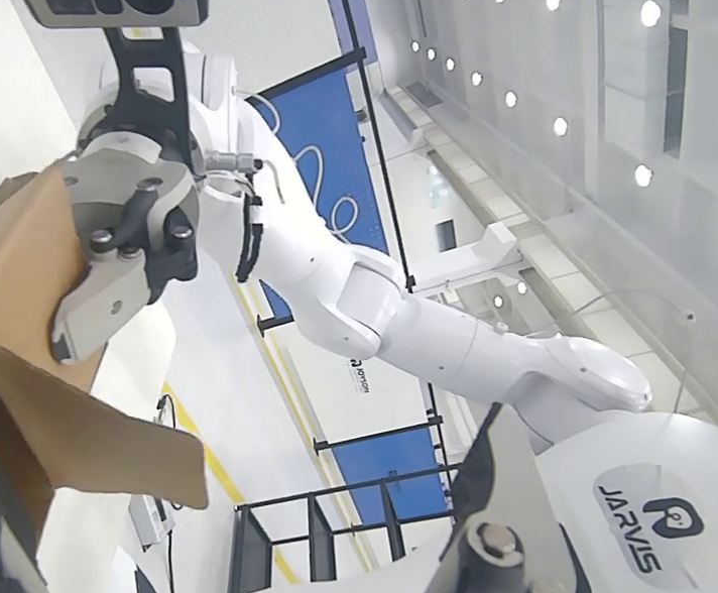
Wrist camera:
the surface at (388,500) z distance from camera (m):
2.02
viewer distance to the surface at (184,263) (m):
0.20
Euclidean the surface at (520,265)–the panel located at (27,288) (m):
6.05
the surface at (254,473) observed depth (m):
2.54
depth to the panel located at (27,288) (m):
0.13
